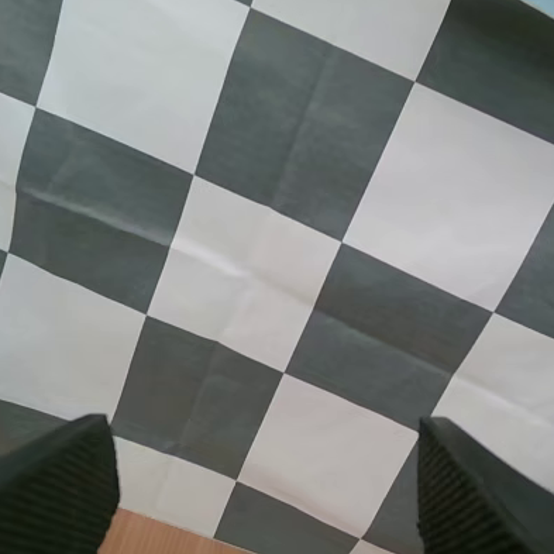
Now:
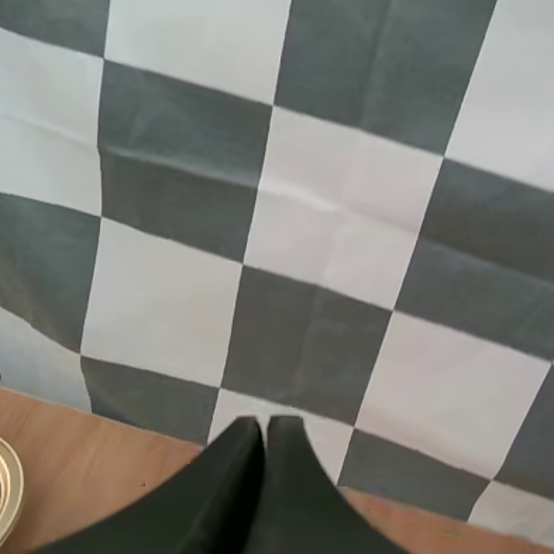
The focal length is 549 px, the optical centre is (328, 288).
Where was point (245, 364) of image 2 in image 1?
[136, 411]
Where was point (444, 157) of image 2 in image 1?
[342, 242]
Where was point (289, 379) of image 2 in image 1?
[178, 430]
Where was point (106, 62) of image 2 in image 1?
[37, 111]
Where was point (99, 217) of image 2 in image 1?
[6, 253]
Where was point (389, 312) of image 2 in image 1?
[280, 374]
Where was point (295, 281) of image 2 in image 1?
[195, 336]
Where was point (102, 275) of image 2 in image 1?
[0, 310]
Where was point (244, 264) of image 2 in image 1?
[148, 315]
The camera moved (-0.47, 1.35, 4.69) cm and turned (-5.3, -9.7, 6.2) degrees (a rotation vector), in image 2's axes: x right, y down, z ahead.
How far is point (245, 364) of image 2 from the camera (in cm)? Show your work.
In image 1: (136, 411)
Lens distortion: small
Corrected for the turn = (136, 411) rotated by (5.3, 9.7, -6.2) degrees = (248, 369)
Shift in y = 369 - 364 = 5 px, too small to triangulate
Depth by eye ≈ 59.3 cm
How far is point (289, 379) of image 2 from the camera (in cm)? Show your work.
In image 1: (178, 430)
Lens distortion: small
Corrected for the turn = (178, 430) rotated by (5.3, 9.7, -6.2) degrees = (289, 383)
Shift in y = 383 - 379 = 4 px, too small to triangulate
Depth by eye ≈ 59.2 cm
